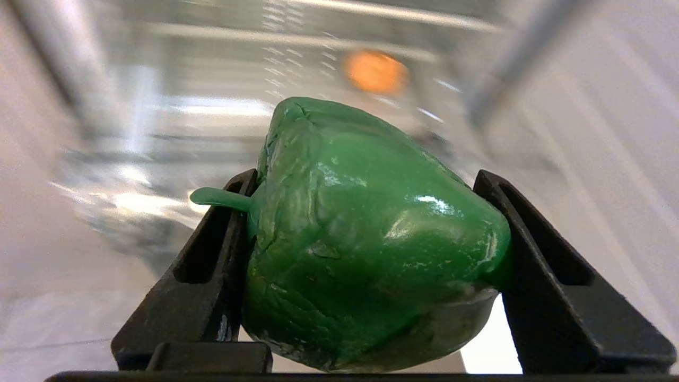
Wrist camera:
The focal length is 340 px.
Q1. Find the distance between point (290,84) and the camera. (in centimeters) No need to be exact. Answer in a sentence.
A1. The distance from the camera to point (290,84) comes out to 53 centimeters.

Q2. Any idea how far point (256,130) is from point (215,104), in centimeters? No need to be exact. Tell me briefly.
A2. The estimated distance from point (215,104) to point (256,130) is 7 centimeters.

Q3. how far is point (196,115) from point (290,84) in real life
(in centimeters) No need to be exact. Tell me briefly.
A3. distance from point (290,84) to point (196,115) is roughly 15 centimeters

